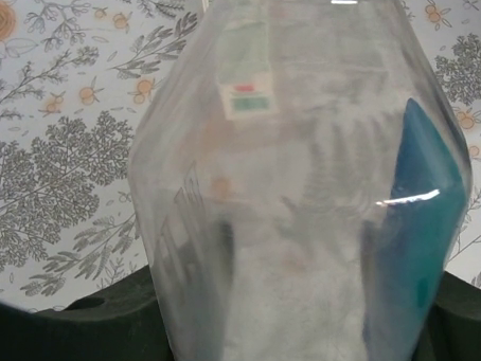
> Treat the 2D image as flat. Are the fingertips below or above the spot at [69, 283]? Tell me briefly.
In the 2D image, the fingertips are above the spot at [69, 283].
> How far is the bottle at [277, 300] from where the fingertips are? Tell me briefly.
Right now, the bottle at [277, 300] is 9.5 centimeters from the gripper tips.
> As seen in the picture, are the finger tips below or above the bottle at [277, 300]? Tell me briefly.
In the picture, the finger tips are above the bottle at [277, 300].
